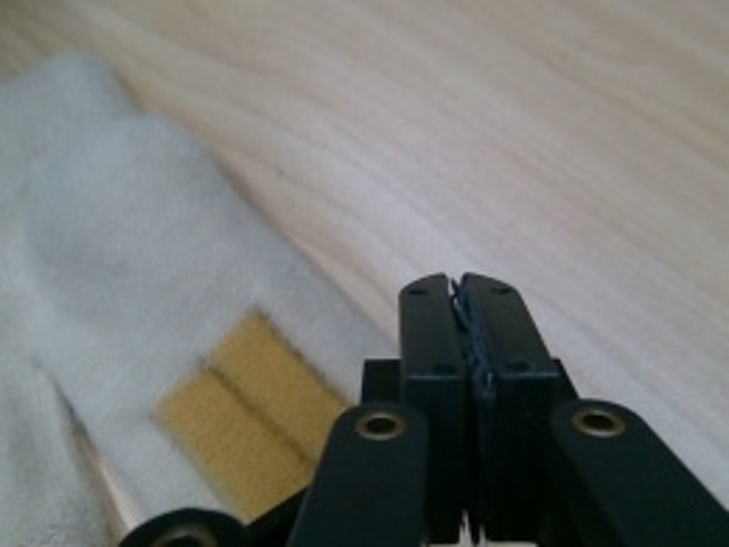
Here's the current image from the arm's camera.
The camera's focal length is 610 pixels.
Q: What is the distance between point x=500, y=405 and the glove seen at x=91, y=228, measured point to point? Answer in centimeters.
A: 13.4 cm
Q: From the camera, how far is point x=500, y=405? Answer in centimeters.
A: 7.4 cm
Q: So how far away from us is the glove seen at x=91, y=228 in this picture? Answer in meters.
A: 0.169 m
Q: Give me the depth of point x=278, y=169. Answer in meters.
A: 0.202 m
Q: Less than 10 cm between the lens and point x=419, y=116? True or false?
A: false
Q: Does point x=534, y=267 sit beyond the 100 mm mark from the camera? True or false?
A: true
